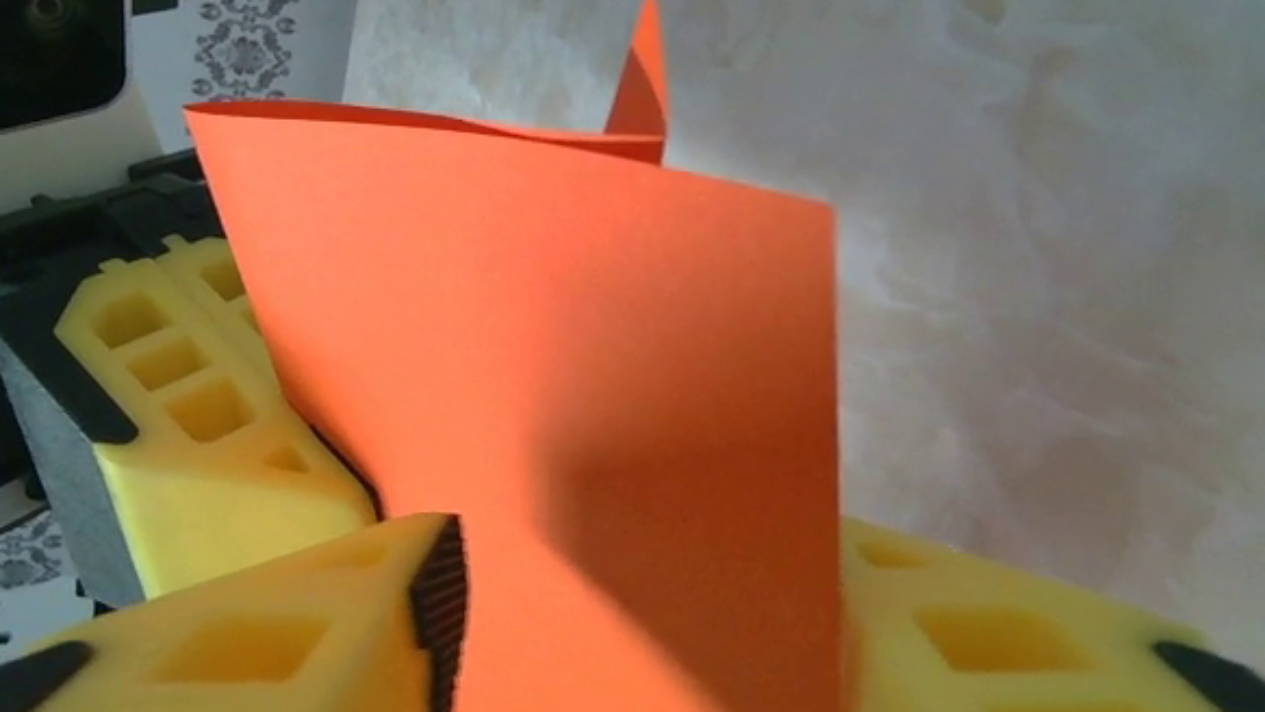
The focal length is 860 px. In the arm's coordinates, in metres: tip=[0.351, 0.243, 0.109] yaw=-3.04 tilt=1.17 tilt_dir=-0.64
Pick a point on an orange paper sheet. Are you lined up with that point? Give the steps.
Orange paper sheet: at (558, 337)
Spot straight below the gripper: (624, 555)
Gap right in the picture ≈ 0.011 m (measured in the arm's xy plane; from this camera angle, the point appears left of the landing spot)
Gap up in the picture ≈ 0.022 m
Picture right, in the arm's axes = (cos(yaw), sin(yaw)) = (cos(-3.04), sin(-3.04)) = (-0.995, -0.101)
Picture up, in the arm's axes = (-sin(yaw), cos(yaw)) = (0.101, -0.995)
Move = gap right × picture right + gap up × picture up = 0.011 × (-0.995, -0.101) + 0.022 × (0.101, -0.995) = (-0.009, -0.023) m
Target = tip + move = (0.351, 0.243) + (-0.009, -0.023) = (0.342, 0.220) m
Length of the move = √((-0.009)² + (-0.023)²) = 0.025 m
Lined up (within 0.02 m)? 0.025 ≥ 0.02, so no
